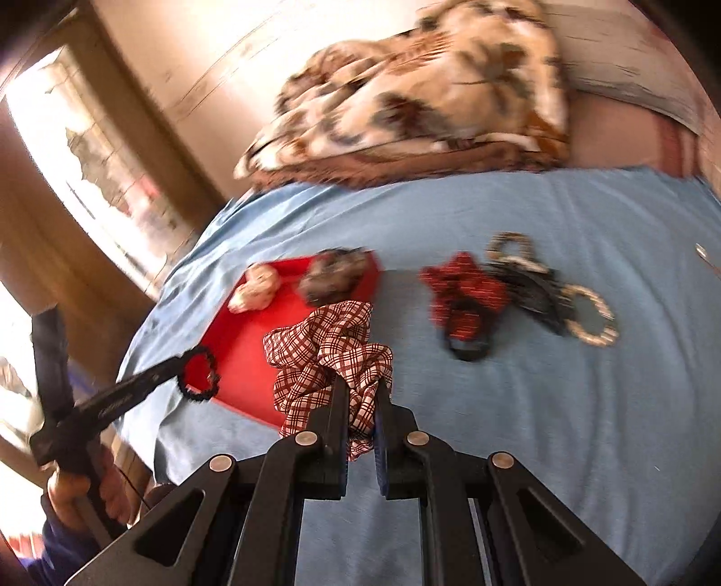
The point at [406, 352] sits twenty-seven centimetres from the camera.
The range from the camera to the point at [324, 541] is seventeen centimetres.
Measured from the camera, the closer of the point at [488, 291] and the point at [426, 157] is the point at [488, 291].
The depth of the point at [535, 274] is twenty-two centimetres.
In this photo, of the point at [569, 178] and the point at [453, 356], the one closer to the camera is the point at [453, 356].
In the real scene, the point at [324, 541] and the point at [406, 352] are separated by twenty centimetres, point to point.
